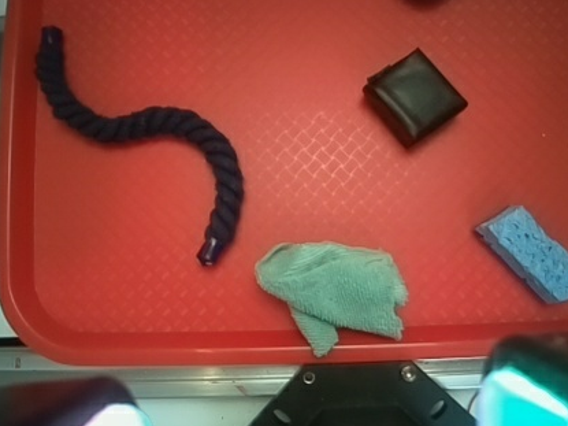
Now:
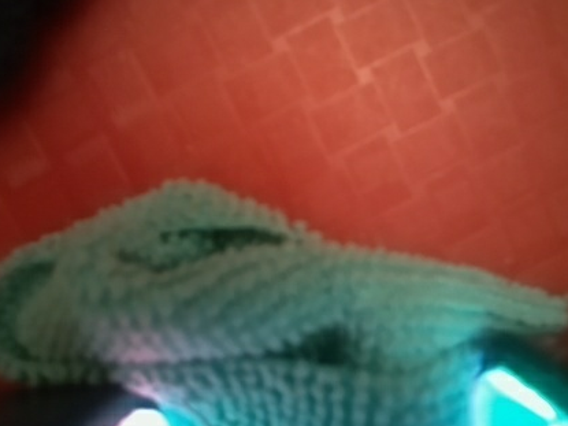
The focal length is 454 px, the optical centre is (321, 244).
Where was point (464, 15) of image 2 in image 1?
[311, 193]
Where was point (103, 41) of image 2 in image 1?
[246, 225]
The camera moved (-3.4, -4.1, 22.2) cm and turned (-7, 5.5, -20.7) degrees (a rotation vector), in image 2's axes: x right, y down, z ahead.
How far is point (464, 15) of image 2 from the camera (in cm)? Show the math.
Match in image 1: (311, 193)
Lens distortion: too large to triangulate
Depth ≈ 5.8 cm
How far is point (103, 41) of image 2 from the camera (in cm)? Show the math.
Match in image 1: (246, 225)
Lens distortion: too large to triangulate
Depth ≈ 5.3 cm
